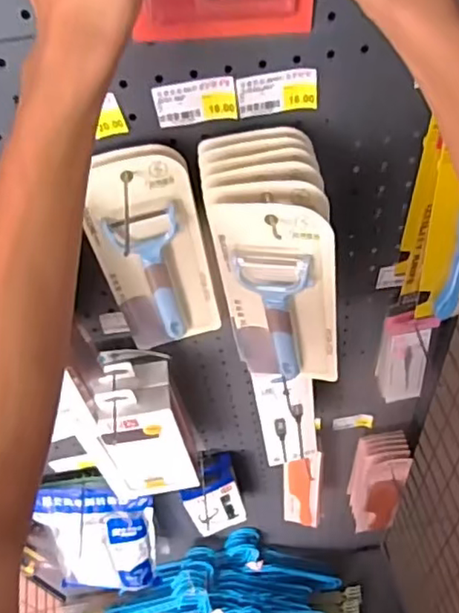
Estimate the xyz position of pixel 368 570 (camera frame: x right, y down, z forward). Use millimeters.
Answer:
(314, 597, 1237)

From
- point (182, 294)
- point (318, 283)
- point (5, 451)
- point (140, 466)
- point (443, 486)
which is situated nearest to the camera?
point (5, 451)

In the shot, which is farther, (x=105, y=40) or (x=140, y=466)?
(x=140, y=466)

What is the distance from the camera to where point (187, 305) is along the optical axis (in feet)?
1.95

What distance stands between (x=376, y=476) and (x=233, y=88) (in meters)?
0.59

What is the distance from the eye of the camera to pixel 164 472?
0.73m

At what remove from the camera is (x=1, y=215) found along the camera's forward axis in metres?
0.29

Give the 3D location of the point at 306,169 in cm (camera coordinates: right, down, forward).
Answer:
(5.8, -9.6, 45.7)

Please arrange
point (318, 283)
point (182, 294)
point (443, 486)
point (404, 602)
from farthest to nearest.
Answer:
point (404, 602) → point (443, 486) → point (182, 294) → point (318, 283)

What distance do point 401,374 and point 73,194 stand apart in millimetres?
493

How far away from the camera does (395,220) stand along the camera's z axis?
0.58 m

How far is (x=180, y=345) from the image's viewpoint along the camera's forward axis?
0.70 meters

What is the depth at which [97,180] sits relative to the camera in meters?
0.48

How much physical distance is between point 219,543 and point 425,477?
463mm

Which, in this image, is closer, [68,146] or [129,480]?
[68,146]

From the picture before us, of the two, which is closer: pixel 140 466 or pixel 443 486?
pixel 140 466

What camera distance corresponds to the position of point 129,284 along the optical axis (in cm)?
55.5

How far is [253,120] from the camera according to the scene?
19.49 inches

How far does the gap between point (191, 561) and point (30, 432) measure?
0.92m

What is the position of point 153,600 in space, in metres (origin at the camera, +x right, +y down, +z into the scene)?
(-0.159, 0.607, 1.150)

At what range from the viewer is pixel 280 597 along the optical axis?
118.7cm

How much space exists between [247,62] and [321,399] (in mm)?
501

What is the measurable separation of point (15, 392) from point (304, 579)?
112.8 centimetres
